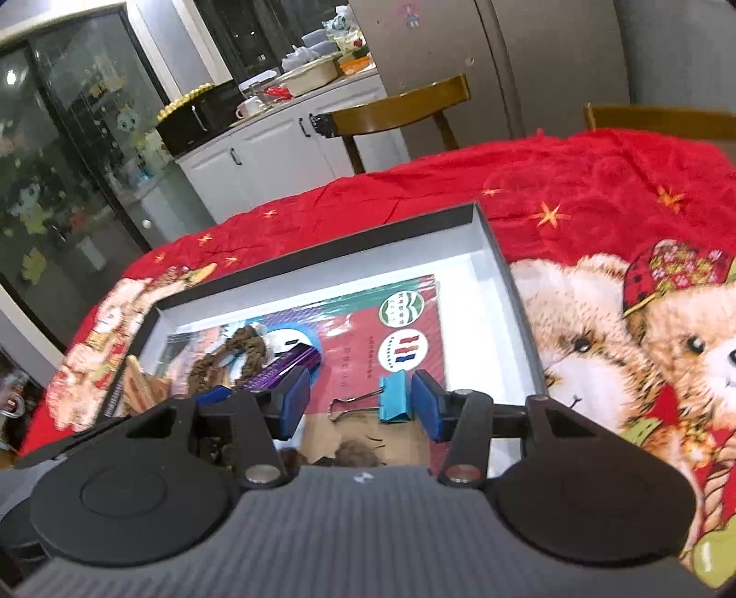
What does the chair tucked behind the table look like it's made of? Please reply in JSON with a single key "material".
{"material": "wood"}
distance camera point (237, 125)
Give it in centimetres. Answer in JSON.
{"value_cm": 155.4}
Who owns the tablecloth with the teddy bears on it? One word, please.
Unknown
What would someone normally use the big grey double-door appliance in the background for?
Keeping food cold
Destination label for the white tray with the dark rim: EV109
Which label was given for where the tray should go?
EV109
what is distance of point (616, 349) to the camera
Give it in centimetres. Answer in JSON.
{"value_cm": 14.5}
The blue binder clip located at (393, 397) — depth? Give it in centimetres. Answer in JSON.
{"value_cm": 16.7}
